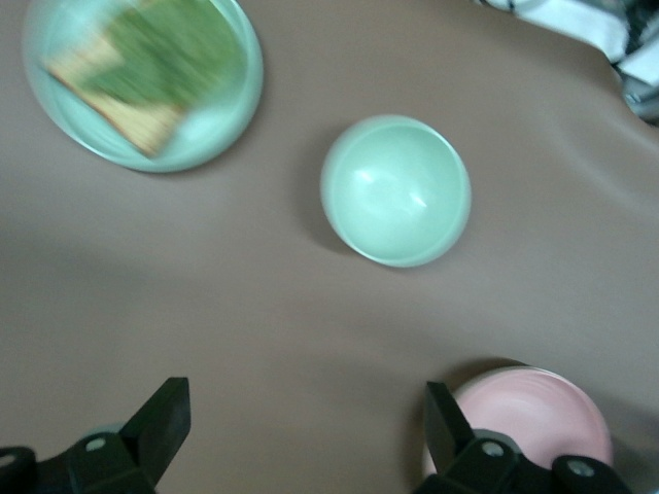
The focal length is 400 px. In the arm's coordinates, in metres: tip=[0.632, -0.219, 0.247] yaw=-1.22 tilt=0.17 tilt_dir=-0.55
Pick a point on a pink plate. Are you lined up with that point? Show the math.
Pink plate: at (536, 417)
Spot straight below the gripper: (292, 316)
Offset right in the image ≈ 0.259 m
Offset up in the image ≈ -0.117 m
Image right, in the arm's axes = (cos(yaw), sin(yaw)) = (cos(-1.22), sin(-1.22)) = (0.344, -0.939)
Image up, in the arm's axes = (-sin(yaw), cos(yaw)) = (0.939, 0.344)
Move = offset right × image right + offset up × image up = 0.259 × (0.344, -0.939) + (-0.117) × (0.939, 0.344) = (-0.021, -0.283) m
Goal = tip + move = (0.632, -0.219) + (-0.021, -0.283) = (0.611, -0.502) m
Length of the move = √((-0.021)² + (-0.283)²) = 0.284 m
Lined up (within 0.02 m)? 0.284 ≥ 0.02, so no
